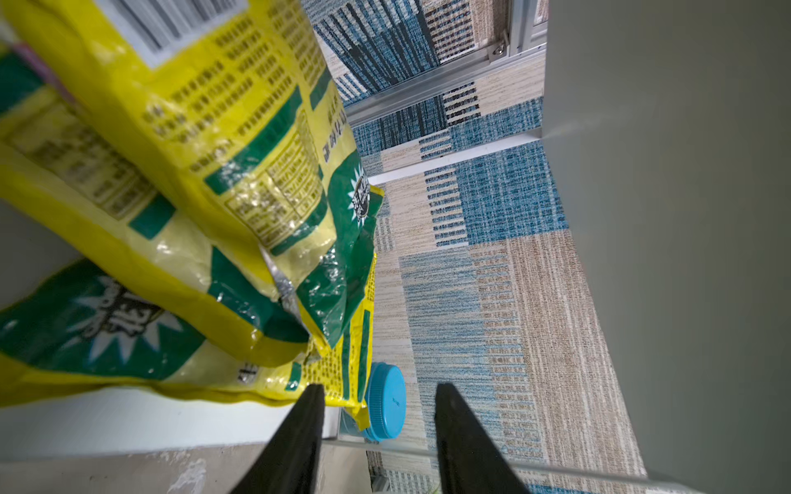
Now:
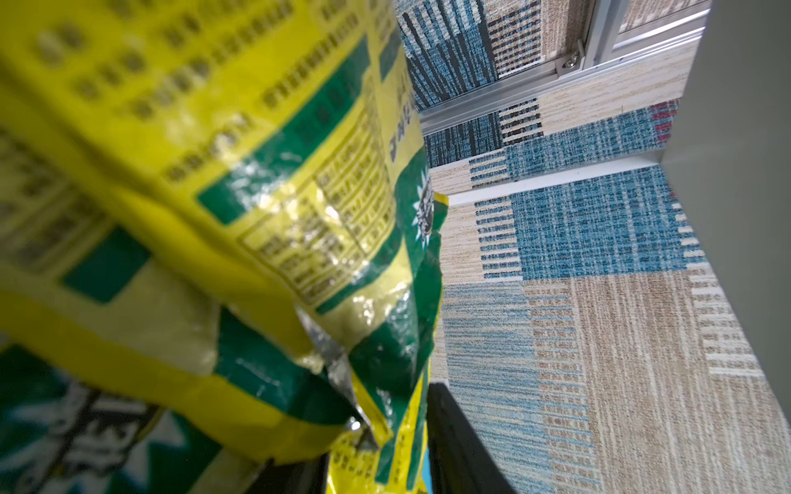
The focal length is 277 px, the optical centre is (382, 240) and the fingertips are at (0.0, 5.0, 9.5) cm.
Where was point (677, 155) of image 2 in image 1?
[545, 130]
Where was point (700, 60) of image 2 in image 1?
[548, 60]
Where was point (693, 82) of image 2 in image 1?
[547, 76]
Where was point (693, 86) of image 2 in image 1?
[547, 78]
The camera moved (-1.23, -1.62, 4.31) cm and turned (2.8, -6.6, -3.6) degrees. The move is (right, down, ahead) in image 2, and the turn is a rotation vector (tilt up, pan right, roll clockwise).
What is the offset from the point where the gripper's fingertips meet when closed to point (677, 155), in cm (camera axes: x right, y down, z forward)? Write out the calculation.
In image 1: (545, 130)
Lens distortion: small
Corrected for the turn = (545, 130) rotated by (-2.8, 6.6, 3.6) degrees = (595, 149)
Shift in x = 595 - 677 = -82 px
Pixels from centre = 595 - 382 = 213 px
Depth = (focal length * move right - pixels from centre * move ahead) / shift = (277 * (-1.23) - 213 * 4.31) / (-82) = (-340.71 - 918.03) / (-82) = -1258.74 / (-82) = 15.4 cm
Right of the camera: about 16.5 cm
Down from the camera: about -4.4 cm
From the fingertips = (right, down, depth) - fingertips = (16.5, -4.4, 15.4) - (0.0, 5.0, 9.5) = (16.5, -9.4, 5.9) cm
Is that point where the fingertips would close? no
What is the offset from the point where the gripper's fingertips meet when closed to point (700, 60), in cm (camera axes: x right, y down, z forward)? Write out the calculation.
In image 1: (548, 60)
Lens distortion: small
Corrected for the turn = (548, 60) rotated by (-2.8, 6.6, 3.6) degrees = (600, 77)
Shift in x = 600 - 700 = -100 px
Pixels from centre = 600 - 382 = 218 px
Depth = (focal length * move right - pixels from centre * move ahead) / shift = (277 * (-1.23) - 218 * 4.31) / (-100) = (-340.71 - 939.58) / (-100) = -1280.29 / (-100) = 12.8 cm
Right of the camera: about 14.8 cm
Down from the camera: about -7.8 cm
From the fingertips = (right, down, depth) - fingertips = (14.8, -7.8, 12.8) - (0.0, 5.0, 9.5) = (14.8, -12.8, 3.3) cm
Is that point where the fingertips would close? no
